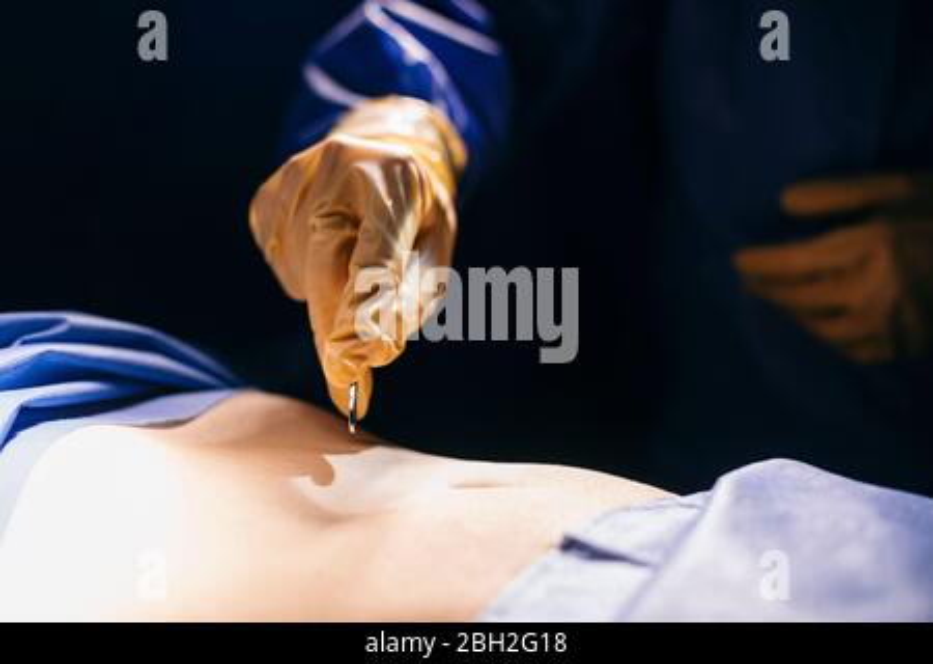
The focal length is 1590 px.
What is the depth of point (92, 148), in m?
1.167
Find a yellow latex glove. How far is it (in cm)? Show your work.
Position in the image: (361, 227)
Edge pixels: (336, 405), (394, 98)
Size in pixels = √((394 - 336)² + (405 - 98)²) = 312 px
True size ≈ 18.0 cm
Distance = focal length · true size / size in pixels = 1590 · 18.0 / 312 = 91.7 cm
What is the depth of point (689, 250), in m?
1.194
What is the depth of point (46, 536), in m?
0.733
